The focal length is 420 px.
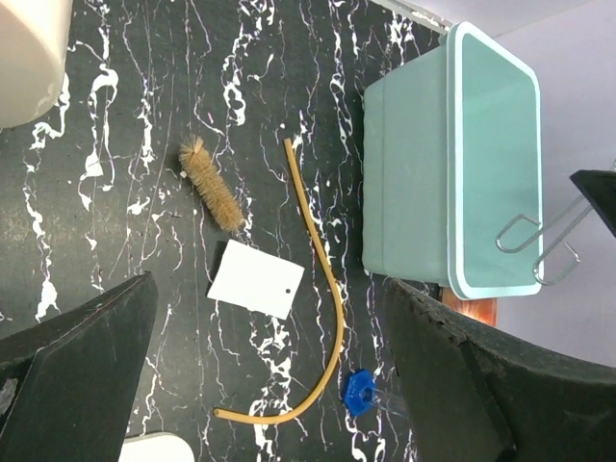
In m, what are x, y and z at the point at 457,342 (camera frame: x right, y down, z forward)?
(0.032, 0.024, 0.093)

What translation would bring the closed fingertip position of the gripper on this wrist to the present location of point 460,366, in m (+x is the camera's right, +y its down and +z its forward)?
(0.047, 0.010, -0.057)

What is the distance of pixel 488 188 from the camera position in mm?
621

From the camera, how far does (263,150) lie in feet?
1.453

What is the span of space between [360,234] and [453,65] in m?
0.218

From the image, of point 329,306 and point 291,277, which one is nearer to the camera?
point 291,277

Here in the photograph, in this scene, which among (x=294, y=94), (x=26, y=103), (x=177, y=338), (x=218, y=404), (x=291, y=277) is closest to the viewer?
(x=26, y=103)

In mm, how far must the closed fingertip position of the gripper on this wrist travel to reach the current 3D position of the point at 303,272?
326

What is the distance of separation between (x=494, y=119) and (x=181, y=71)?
44.6cm

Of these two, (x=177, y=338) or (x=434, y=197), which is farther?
(x=434, y=197)

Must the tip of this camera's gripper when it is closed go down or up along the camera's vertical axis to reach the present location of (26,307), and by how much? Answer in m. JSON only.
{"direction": "down", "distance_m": 0.037}

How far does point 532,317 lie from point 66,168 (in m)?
0.764

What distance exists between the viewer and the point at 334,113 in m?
0.520

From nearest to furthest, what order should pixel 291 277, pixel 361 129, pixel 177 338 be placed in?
pixel 177 338, pixel 291 277, pixel 361 129

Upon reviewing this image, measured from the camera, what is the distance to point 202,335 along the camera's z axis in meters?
0.384

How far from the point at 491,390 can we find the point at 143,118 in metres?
0.352

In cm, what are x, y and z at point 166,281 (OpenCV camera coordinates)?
(-12.7, 4.5, 36.2)

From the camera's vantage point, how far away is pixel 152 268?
1.162 ft

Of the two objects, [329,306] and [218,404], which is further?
[329,306]

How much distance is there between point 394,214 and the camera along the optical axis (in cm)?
49.2

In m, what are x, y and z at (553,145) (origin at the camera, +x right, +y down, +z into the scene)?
(0.415, -0.144, 0.737)

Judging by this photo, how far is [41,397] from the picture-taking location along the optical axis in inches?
2.89

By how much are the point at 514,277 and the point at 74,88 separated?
558mm

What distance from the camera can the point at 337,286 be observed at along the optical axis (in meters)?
0.509

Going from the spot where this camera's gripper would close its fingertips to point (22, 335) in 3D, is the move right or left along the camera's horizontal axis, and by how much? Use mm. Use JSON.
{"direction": "left", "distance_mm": 48}

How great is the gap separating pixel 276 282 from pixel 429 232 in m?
0.169

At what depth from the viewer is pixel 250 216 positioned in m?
0.427
